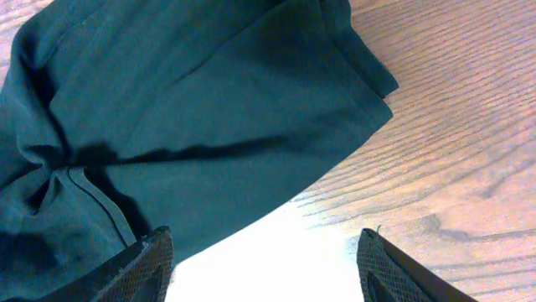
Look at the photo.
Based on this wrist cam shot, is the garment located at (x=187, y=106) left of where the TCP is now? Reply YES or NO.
YES
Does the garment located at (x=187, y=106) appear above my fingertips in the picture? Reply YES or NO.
YES
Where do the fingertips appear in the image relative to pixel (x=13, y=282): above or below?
above
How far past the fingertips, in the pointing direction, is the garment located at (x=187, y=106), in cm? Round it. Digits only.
15
